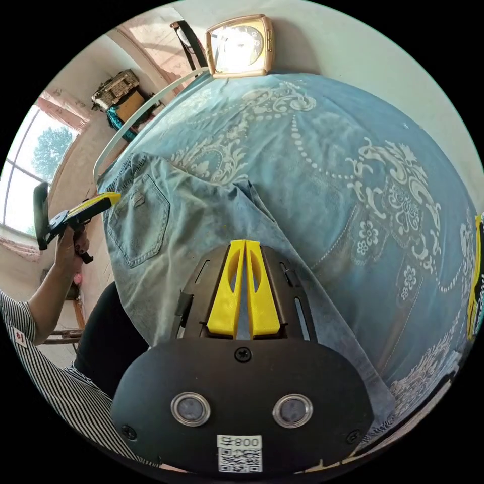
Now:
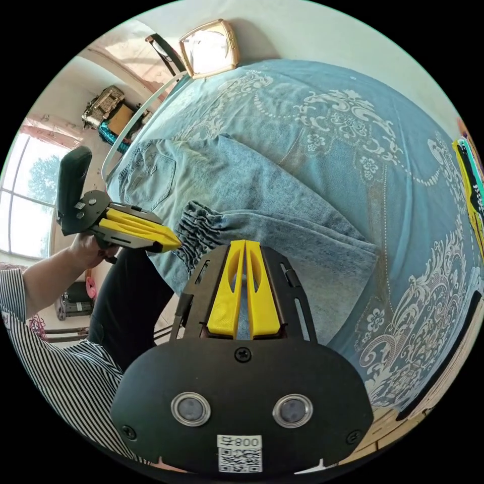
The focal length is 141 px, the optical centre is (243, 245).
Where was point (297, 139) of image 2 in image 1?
[347, 225]
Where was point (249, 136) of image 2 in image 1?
[280, 198]
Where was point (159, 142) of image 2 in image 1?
[155, 162]
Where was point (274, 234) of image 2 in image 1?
hidden
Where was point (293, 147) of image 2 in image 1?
[340, 240]
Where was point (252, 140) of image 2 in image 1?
[284, 207]
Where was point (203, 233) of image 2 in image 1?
hidden
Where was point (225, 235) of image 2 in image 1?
hidden
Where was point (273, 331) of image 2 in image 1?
on the gripper
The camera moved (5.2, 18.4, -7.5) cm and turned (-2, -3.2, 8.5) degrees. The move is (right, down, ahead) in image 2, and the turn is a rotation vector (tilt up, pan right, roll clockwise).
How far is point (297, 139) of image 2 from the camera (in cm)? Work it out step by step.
Match in image 1: (347, 225)
Lens distortion: too large to triangulate
Estimated depth ≈ 26.3 cm
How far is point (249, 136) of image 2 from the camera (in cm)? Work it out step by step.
Match in image 1: (280, 198)
Lens distortion: too large to triangulate
Estimated depth ≈ 31.1 cm
